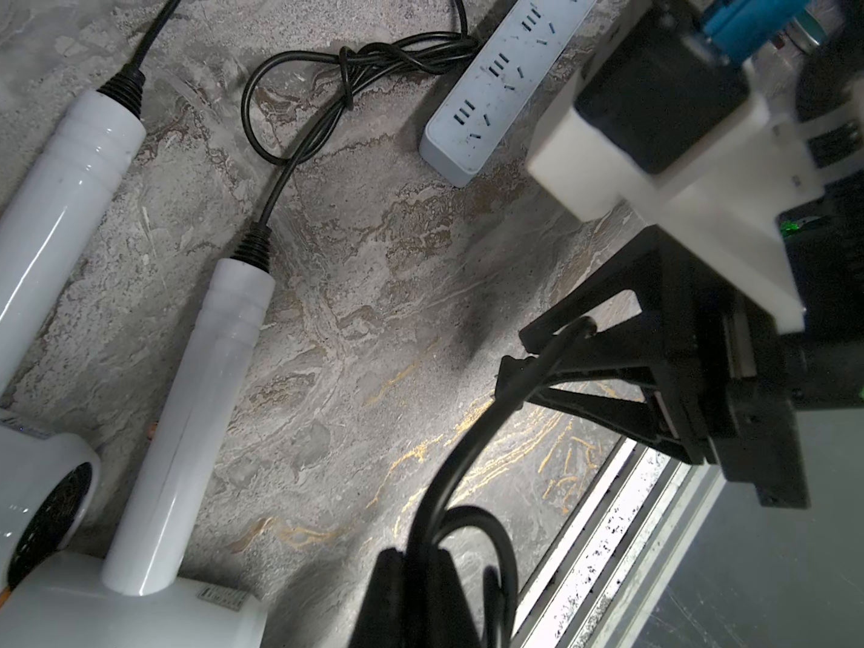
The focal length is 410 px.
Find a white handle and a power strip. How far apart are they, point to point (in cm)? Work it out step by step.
White handle: at (155, 531), depth ~ 20.1 cm
Power strip: at (478, 112), depth ~ 26.8 cm
Offset across the image ~ 28.5 cm
Depth offset = 26.8 - 20.1 = 6.7 cm
Distance = sqrt(offset across the image**2 + depth offset**2) = sqrt(28.5**2 + 6.7**2) = 29.3 cm
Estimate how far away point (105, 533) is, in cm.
23.4
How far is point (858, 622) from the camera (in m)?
0.332
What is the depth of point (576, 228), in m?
0.306
